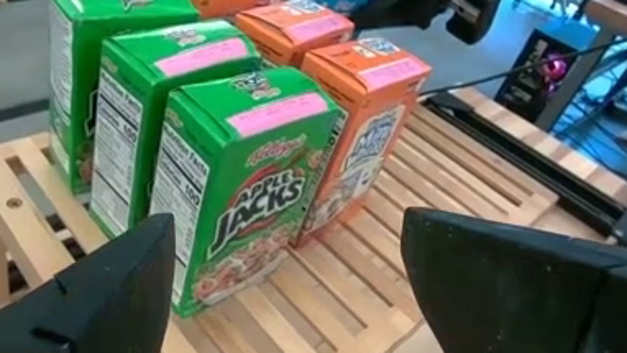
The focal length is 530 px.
Q: How far back is the point at [530, 138] relative to the point at [107, 343], as seen by the camera in metres? Return JSON.
A: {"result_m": 0.829}
Q: Tell me which of the point at [281, 94] and the point at [485, 307] is more distant from the lens. Return JSON.
A: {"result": "point at [281, 94]"}
Q: How much distance separates the camera from the point at [2, 73] in metres? Return JSON.
A: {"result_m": 1.884}
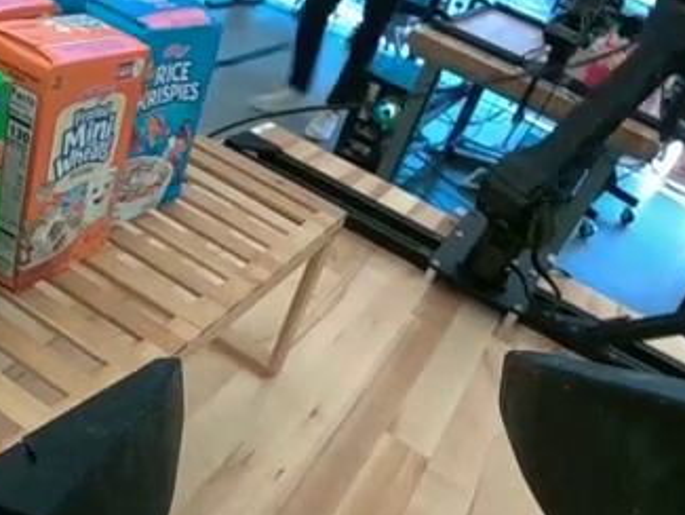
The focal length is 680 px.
Q: Tell me which of the point at [127, 467] and the point at [481, 425] is more distant from the lens. Return JSON.
A: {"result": "point at [481, 425]"}
Q: How much distance separates the camera from the point at [582, 393] in metres? Return JSON.
A: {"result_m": 0.086}
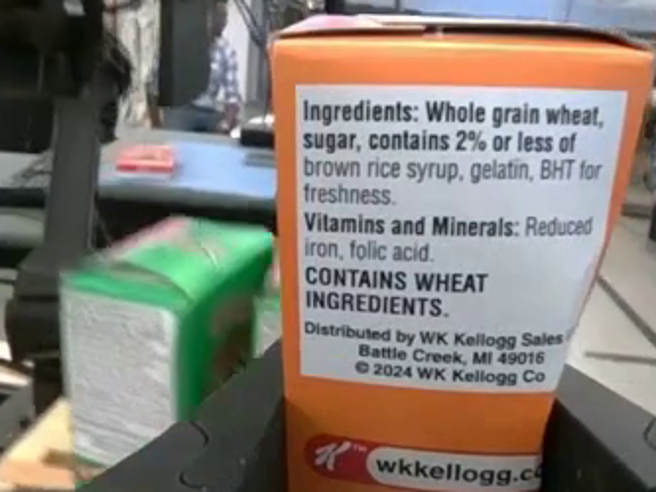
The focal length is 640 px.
Q: Tell me which of the point at [217, 418] and the point at [186, 294] is more distant from the lens. Return JSON.
A: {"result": "point at [186, 294]"}
Q: How much distance separates the camera from the point at [607, 77] in metres? Return JSON.
A: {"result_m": 0.065}
